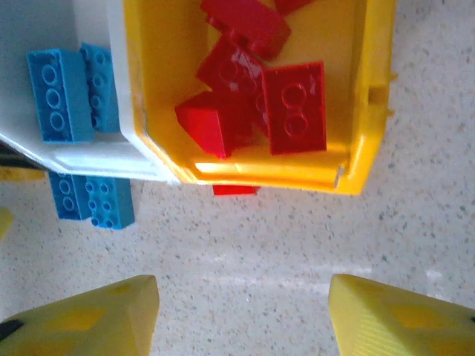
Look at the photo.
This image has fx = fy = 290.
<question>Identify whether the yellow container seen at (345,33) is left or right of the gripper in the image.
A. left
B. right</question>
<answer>B.</answer>
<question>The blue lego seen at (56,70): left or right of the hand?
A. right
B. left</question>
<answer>B.</answer>
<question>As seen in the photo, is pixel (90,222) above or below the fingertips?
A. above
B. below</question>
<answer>A.</answer>
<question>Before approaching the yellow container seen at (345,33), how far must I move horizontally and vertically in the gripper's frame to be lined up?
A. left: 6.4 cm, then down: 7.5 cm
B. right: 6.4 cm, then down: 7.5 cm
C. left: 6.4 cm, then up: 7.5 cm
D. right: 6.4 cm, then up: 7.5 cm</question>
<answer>D.</answer>
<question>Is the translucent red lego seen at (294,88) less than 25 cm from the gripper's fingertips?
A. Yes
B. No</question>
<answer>A.</answer>
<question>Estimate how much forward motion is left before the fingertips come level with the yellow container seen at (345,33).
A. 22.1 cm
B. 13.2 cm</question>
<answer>B.</answer>
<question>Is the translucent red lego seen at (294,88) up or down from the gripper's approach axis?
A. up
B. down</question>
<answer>A.</answer>
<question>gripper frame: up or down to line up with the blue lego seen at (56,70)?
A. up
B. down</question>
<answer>A.</answer>
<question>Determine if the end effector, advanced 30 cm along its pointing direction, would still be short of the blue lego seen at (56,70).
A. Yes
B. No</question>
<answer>B.</answer>
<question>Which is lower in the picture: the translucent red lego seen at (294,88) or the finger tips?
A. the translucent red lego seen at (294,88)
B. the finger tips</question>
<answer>B.</answer>
